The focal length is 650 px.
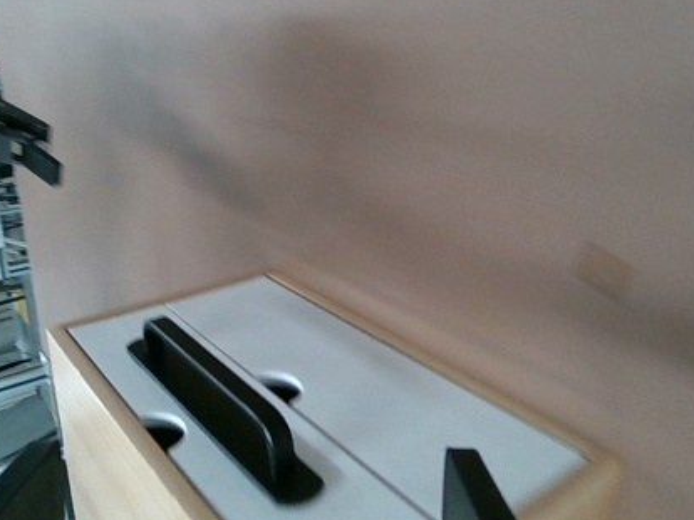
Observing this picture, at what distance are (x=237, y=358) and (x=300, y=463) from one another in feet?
0.40

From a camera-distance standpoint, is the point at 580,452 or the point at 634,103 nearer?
the point at 634,103

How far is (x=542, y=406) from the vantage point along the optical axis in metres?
0.39

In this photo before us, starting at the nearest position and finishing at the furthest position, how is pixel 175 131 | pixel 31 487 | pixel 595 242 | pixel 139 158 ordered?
pixel 31 487 < pixel 595 242 < pixel 175 131 < pixel 139 158

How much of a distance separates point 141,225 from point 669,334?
0.68 metres

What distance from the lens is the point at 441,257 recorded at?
0.42 m

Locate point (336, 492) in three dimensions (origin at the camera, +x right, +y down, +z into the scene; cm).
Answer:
(-0.6, 11.4, 32.6)

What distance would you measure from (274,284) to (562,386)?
0.27 meters

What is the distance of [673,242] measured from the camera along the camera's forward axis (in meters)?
0.31

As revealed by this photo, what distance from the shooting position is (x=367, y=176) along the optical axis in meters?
0.46

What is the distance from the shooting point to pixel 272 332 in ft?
1.59

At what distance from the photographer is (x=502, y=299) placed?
394mm

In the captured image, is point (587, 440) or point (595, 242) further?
point (587, 440)

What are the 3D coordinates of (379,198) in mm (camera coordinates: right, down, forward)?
(22, -44, 460)

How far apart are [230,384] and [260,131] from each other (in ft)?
0.90

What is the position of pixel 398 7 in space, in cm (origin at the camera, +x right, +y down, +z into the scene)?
(3.2, -15.8, 40.1)

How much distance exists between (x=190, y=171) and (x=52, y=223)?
67.5 cm

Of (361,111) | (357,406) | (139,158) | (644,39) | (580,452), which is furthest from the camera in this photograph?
(139,158)

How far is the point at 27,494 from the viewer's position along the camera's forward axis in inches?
5.04

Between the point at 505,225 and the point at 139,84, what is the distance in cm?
53.0

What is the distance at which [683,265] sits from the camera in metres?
0.31

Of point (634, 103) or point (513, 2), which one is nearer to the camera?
point (634, 103)

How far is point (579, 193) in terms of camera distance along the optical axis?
0.34 m
